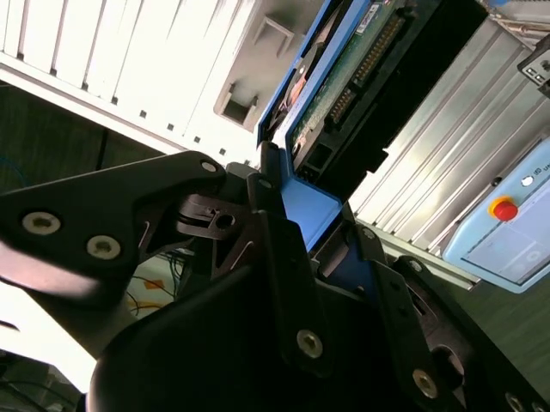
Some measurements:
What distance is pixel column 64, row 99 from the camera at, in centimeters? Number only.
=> 45.1
